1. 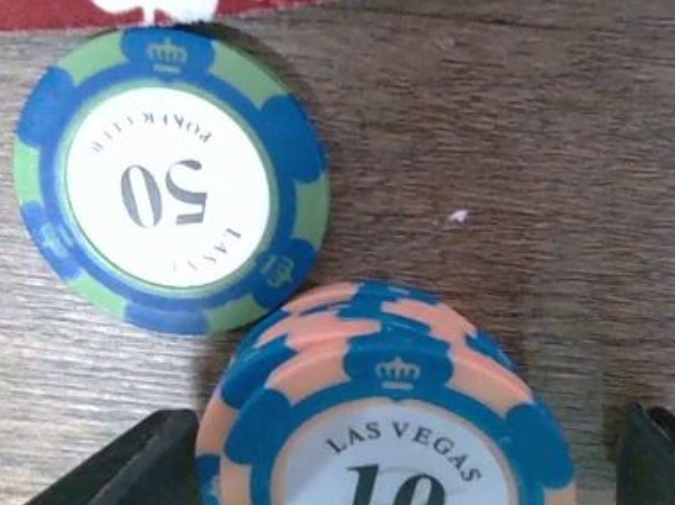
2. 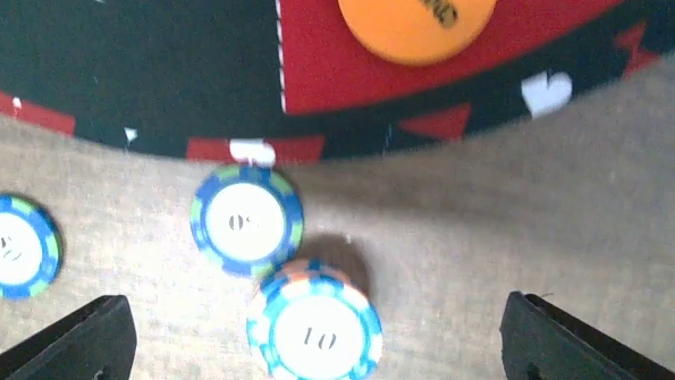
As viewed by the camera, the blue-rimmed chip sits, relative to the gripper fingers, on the left.
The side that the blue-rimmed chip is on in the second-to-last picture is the left.
